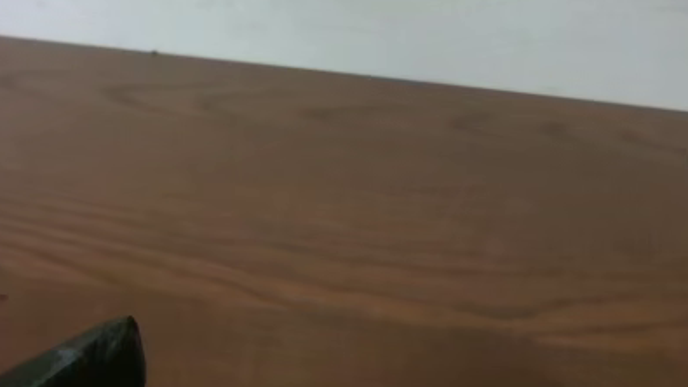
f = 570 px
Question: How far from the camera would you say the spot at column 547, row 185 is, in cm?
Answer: 44.5 centimetres

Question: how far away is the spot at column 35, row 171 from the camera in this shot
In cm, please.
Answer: 45.5 centimetres

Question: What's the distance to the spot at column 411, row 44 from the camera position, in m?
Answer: 0.588 metres

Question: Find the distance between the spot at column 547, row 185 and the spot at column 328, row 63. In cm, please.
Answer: 28.7 centimetres

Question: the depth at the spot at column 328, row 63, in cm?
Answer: 62.0 centimetres

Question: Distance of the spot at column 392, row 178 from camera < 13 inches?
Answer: Nope

